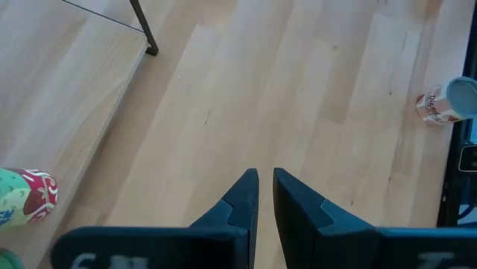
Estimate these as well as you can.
With respect to the gripper, is the pink-labelled can at <446, 105> located on the left or on the right? Use a full sentence.
From the hand's current position, the pink-labelled can at <446, 105> is to the right.

How much distance separates the camera from the pink-labelled can at <446, 105>? Use a full sentence.
The picture puts the pink-labelled can at <446, 105> at a depth of 36.0 cm.

